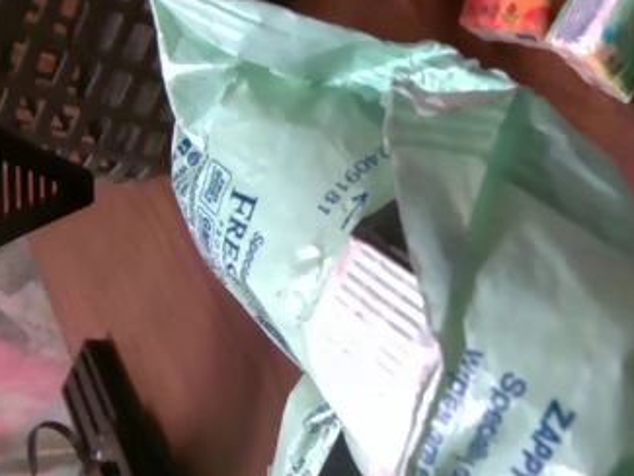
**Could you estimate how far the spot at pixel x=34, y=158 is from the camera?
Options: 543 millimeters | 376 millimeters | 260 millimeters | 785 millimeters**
260 millimeters

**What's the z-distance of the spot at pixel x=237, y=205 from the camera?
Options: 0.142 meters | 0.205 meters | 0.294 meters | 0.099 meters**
0.099 meters

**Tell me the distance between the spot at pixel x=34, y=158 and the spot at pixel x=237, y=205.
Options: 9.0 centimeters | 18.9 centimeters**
18.9 centimeters

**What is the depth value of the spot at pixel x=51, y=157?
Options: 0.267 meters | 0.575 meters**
0.267 meters

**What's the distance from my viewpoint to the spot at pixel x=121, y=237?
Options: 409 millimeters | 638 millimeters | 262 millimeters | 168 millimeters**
638 millimeters

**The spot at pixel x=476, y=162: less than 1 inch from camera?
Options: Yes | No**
No

